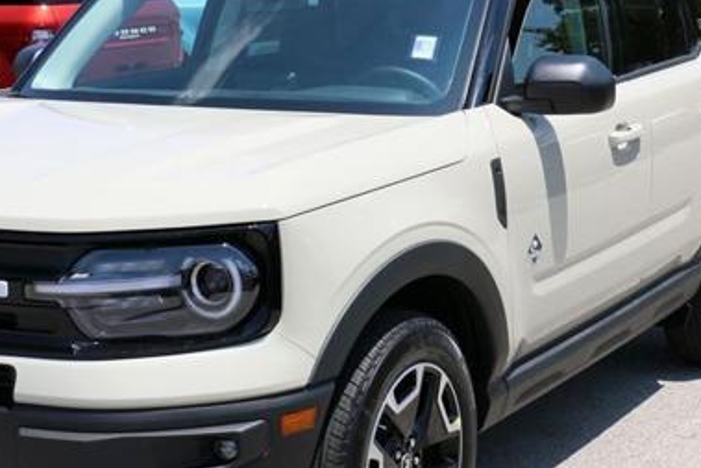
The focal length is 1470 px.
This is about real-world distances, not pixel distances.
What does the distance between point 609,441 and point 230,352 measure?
95.6 inches

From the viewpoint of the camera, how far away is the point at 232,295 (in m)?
3.29

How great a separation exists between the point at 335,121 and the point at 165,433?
1242 mm

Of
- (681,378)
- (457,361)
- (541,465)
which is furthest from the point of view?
(681,378)

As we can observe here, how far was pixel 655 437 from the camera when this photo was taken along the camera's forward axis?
5373mm

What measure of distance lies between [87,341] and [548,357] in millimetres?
1764

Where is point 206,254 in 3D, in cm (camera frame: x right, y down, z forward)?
(-32, 5, 327)

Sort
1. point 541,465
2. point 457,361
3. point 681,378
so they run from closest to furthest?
point 457,361, point 541,465, point 681,378

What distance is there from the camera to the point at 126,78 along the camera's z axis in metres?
4.78

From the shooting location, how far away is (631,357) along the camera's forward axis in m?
6.44

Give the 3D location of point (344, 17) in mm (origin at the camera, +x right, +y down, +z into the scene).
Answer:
(-18, -669, 4555)

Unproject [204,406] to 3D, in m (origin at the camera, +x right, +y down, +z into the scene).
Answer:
(-0.32, 0.38, 3.23)

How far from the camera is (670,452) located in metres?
5.20

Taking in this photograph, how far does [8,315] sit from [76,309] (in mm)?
185

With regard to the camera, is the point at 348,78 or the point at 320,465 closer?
the point at 320,465

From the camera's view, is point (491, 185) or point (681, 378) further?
point (681, 378)

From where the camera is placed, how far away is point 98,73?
16.1 feet

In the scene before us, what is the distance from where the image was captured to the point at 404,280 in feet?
12.1

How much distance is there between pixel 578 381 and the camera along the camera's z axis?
20.0ft

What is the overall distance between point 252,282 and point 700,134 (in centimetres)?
280

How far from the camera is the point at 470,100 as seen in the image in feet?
13.9

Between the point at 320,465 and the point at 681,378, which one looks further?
the point at 681,378

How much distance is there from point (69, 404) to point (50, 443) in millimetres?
93
